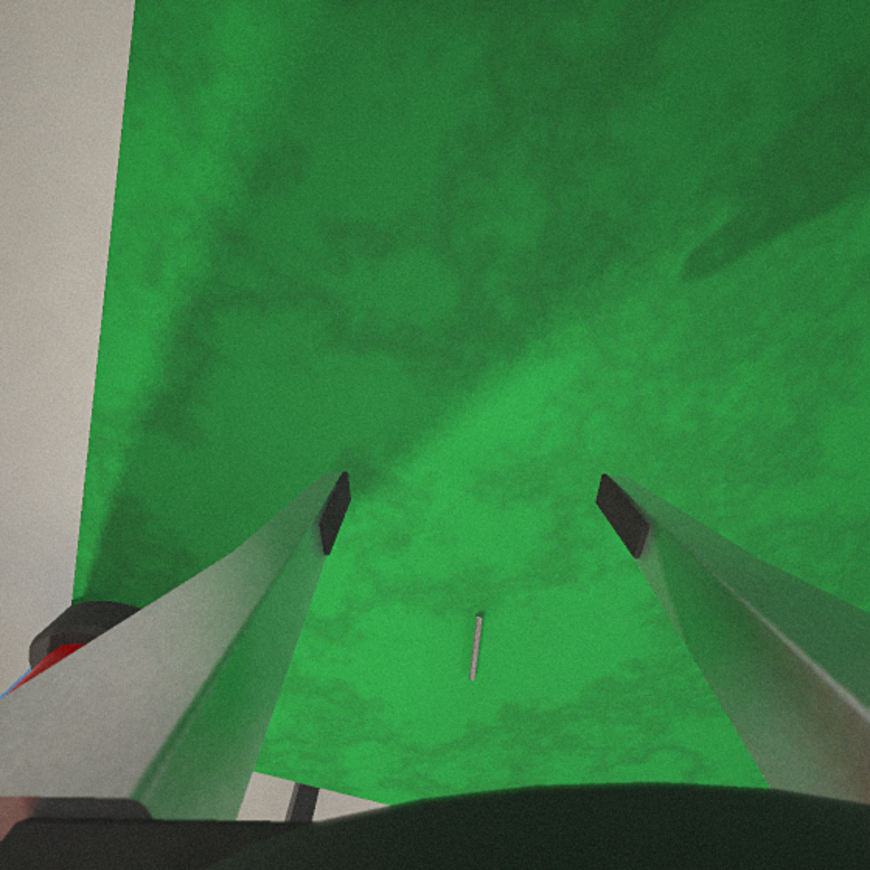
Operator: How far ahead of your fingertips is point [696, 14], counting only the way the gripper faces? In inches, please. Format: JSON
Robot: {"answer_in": 3.2}
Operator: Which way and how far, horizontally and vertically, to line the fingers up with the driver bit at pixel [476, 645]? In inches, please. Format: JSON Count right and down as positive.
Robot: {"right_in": 0.6, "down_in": 6.7}
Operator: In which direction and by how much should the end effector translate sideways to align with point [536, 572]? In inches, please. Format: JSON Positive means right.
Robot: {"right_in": 2.0}
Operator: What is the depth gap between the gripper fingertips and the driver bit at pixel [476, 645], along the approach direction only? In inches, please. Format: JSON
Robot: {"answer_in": 3.0}
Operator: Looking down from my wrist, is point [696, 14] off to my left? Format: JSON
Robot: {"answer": false}
